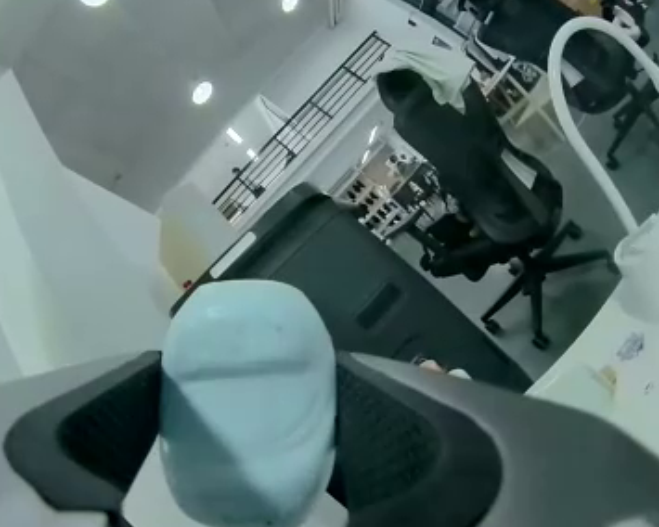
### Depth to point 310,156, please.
Approx. 6.09 m.

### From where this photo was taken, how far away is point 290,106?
Approx. 5.99 m.

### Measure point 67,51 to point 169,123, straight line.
Approx. 2.72 m.

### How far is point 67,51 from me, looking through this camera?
Approx. 2.19 m.

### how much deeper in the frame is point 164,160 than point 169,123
Approx. 0.74 m.

